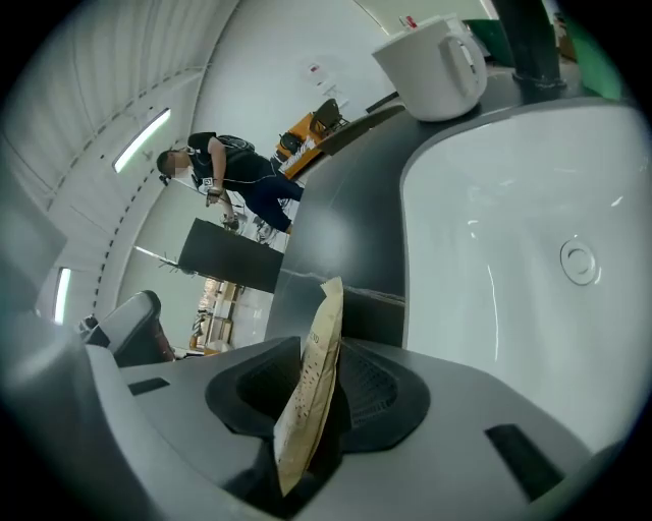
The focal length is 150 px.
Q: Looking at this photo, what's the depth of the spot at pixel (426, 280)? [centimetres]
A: about 9.7 centimetres
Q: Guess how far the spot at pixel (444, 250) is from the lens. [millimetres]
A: about 96 millimetres
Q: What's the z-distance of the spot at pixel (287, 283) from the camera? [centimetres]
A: about 20.7 centimetres
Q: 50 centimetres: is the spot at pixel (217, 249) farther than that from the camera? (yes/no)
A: yes
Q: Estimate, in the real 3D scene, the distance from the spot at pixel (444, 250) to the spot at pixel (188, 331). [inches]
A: about 163.5 inches
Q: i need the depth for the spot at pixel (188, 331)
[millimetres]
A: about 2532 millimetres
